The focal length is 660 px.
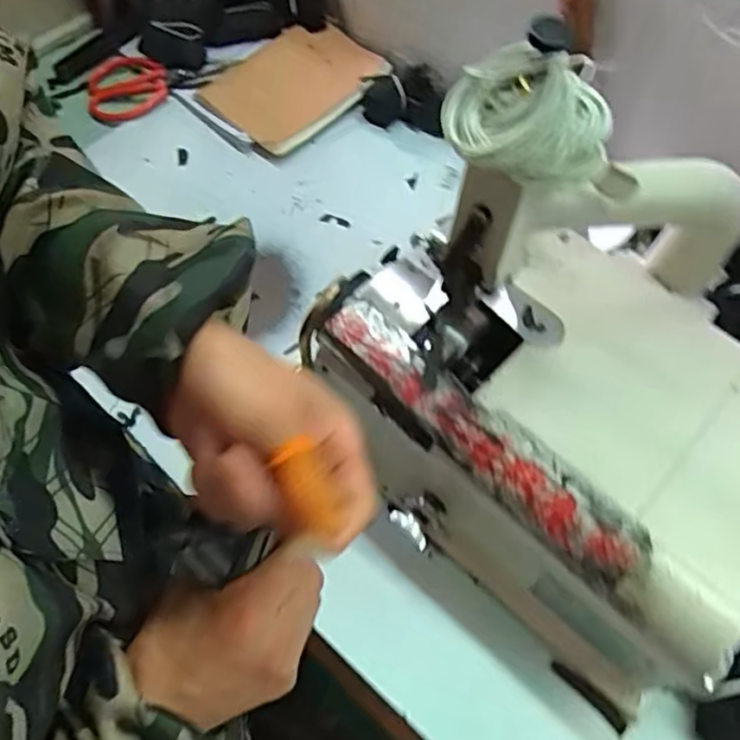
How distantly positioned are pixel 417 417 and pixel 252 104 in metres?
0.49

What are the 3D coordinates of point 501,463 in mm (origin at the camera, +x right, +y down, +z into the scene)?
(90, 64, 454)

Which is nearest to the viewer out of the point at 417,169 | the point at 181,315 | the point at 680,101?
the point at 181,315

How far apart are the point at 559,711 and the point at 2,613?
1.381ft

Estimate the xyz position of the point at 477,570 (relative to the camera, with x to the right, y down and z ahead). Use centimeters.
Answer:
(8.9, 16.5, 54.8)

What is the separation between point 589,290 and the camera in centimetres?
52.7

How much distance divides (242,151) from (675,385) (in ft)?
1.74

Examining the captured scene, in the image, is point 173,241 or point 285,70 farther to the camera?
point 285,70

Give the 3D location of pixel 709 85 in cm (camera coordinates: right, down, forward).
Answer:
(29.2, -24.5, 57.2)

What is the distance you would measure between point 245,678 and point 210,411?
0.14m

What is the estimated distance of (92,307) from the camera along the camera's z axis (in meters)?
0.33

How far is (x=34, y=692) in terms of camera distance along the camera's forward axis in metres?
0.26

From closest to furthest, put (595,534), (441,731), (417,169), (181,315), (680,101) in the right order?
(181,315), (595,534), (441,731), (680,101), (417,169)

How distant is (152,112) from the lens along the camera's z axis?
2.609 ft

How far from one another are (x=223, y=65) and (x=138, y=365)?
617mm

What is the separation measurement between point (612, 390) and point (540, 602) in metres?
0.17

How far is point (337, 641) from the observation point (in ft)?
1.71

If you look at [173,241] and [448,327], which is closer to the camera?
[173,241]

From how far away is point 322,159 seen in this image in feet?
2.48

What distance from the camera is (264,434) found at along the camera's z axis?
28.5 cm

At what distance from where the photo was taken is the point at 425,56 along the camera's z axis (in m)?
0.78

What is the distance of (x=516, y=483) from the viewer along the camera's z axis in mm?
452

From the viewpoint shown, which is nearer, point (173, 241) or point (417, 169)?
point (173, 241)
